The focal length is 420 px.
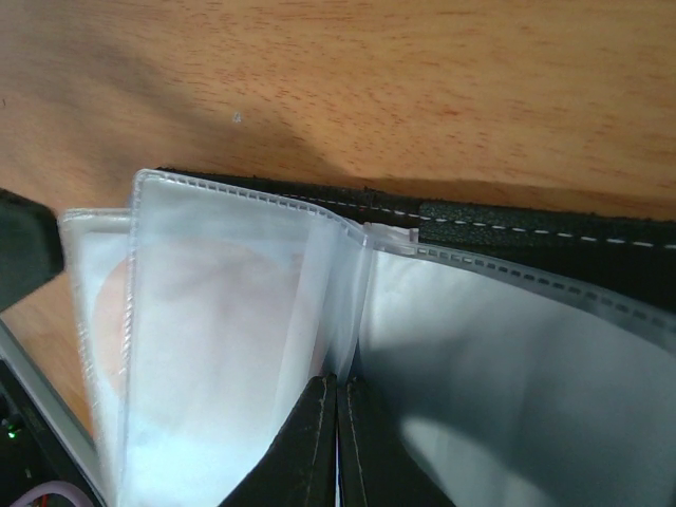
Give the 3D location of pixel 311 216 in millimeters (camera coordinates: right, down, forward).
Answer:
(-5, -7, 89)

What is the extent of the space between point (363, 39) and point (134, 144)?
9.7cm

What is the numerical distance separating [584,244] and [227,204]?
7.8 cm

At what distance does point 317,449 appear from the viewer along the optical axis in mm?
65

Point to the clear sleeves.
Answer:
[232,306]

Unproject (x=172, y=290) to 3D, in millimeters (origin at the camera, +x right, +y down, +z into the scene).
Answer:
(-46, 12, 118)

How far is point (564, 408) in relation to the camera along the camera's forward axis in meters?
0.063

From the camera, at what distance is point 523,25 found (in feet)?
0.199

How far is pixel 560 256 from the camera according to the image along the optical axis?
61mm

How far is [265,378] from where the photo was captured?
10.2 cm

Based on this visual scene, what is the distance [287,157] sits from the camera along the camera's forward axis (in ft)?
0.316

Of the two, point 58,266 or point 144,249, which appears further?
point 144,249

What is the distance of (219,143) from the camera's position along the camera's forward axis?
0.112 meters

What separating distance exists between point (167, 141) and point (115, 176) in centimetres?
4.2

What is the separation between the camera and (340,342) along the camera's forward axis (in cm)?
8.7

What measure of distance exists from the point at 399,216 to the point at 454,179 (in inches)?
0.47

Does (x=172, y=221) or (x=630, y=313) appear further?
(x=172, y=221)

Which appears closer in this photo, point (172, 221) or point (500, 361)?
point (500, 361)
